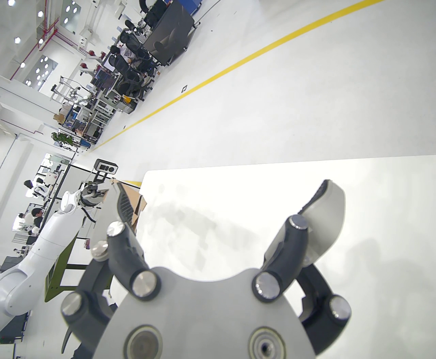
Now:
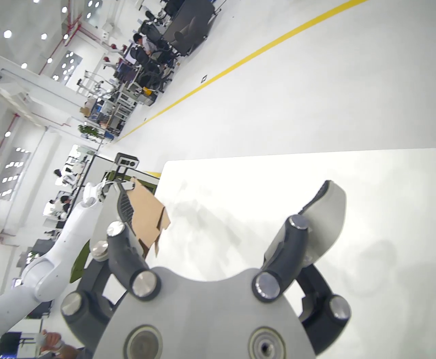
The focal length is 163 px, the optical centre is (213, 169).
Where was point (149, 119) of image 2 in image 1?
[129, 126]
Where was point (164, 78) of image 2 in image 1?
[144, 86]
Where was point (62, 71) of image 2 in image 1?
[36, 77]
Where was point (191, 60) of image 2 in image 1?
[171, 70]
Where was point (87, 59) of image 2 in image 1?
[63, 65]
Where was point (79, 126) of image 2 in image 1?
[53, 134]
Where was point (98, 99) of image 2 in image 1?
[74, 106]
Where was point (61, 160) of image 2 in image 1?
[32, 171]
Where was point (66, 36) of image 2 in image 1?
[41, 40]
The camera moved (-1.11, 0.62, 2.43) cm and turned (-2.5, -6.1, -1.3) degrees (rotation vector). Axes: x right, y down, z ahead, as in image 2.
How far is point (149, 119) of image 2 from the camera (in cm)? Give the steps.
In image 1: (129, 126)
Lens distortion: small
Corrected for the turn = (129, 126) rotated by (2.5, 6.1, 1.3) degrees = (150, 119)
Shift in x = 150 − 149 = 1 px, too small to triangulate
Depth by eye ≈ 376.6 cm
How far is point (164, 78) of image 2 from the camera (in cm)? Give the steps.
In image 1: (144, 86)
Lens distortion: small
Corrected for the turn = (144, 86) rotated by (2.5, 6.1, 1.3) degrees = (164, 79)
Shift in y = 79 − 78 = 1 px, too small to triangulate
Depth by eye ≈ 343.5 cm
